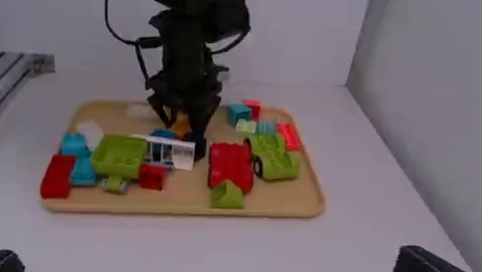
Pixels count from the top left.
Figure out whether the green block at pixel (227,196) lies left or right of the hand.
Right.

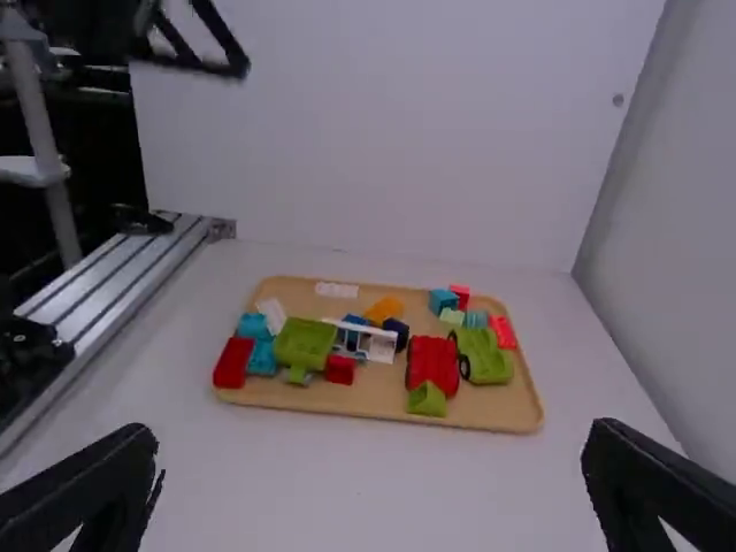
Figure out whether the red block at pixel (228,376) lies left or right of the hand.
Left.

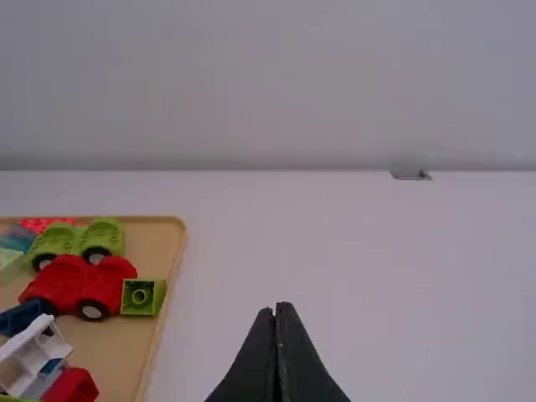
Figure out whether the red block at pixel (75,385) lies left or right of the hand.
Left.

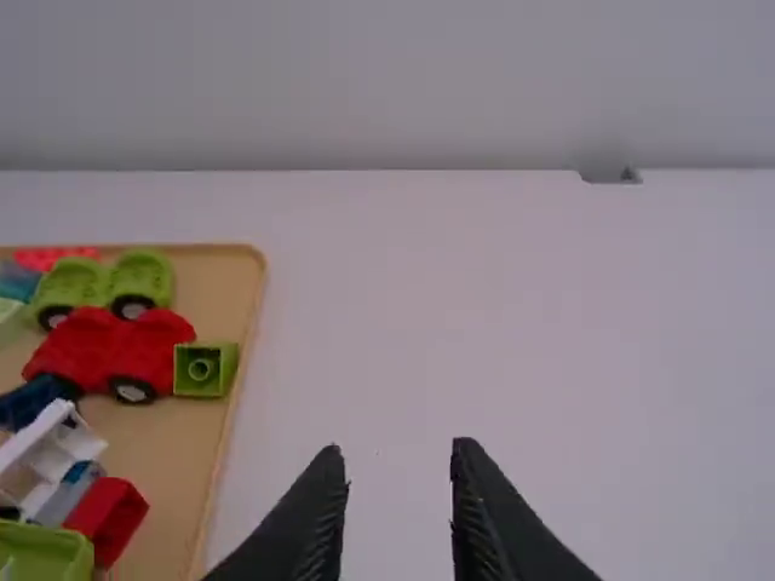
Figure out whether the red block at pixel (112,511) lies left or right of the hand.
Left.

